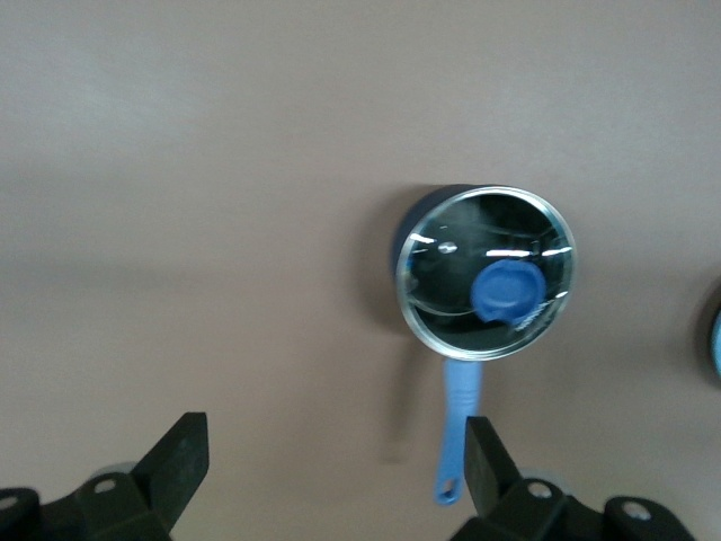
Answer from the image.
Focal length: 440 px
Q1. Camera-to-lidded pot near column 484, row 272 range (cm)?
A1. 36.0

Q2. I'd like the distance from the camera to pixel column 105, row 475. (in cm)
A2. 10.7

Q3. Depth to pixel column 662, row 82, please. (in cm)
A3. 46.4

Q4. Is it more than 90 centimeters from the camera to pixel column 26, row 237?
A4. no

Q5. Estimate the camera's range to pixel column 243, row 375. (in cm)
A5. 51.2

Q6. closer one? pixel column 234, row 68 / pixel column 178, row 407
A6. pixel column 234, row 68

